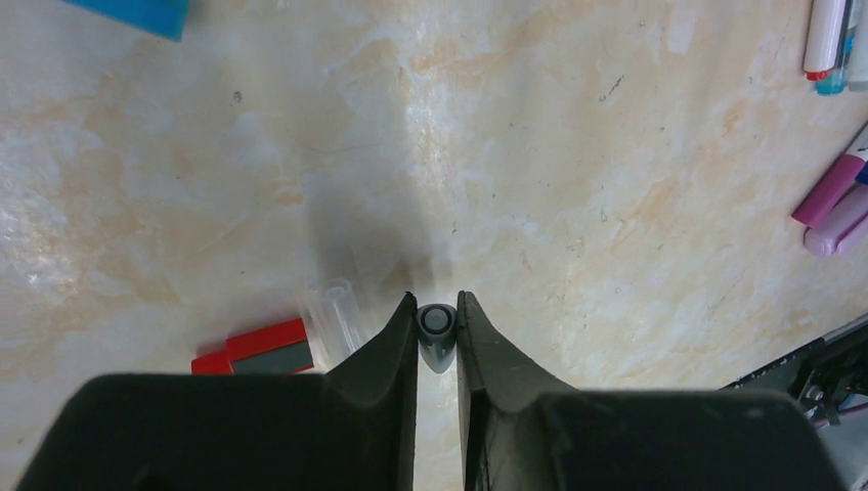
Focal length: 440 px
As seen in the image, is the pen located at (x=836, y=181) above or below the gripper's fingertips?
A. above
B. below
A. above
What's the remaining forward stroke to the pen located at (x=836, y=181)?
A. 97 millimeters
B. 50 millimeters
A. 97 millimeters
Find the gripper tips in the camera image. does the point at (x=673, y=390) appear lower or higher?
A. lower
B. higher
A. lower
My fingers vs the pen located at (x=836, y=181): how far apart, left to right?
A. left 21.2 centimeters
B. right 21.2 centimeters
B. right 21.2 centimeters
